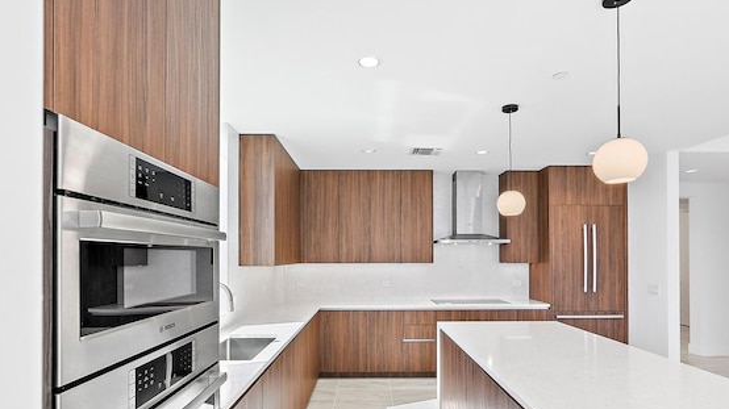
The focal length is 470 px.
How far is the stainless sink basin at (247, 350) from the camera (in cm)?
314.1
